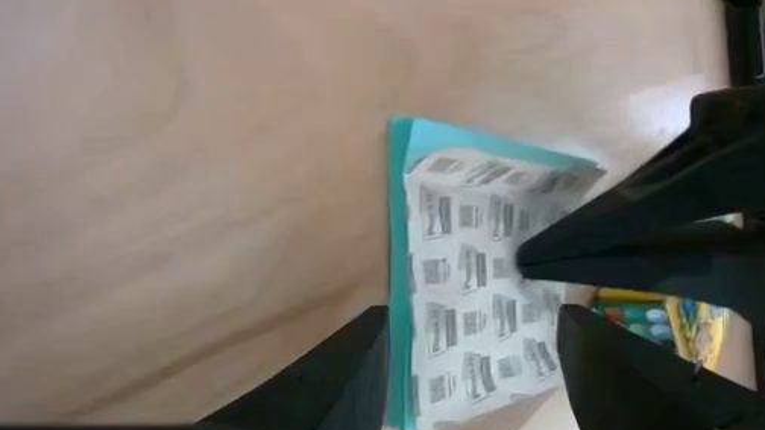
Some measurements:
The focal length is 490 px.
For a straight-on approach to the crayon box seen at 659,325, shift the end effector 0.079 m to the right and 0.042 m down.
The pack seen at 462,292 sits 0.034 m from the gripper's fingertips.
The depth of the crayon box seen at 659,325 is 0.189 m.
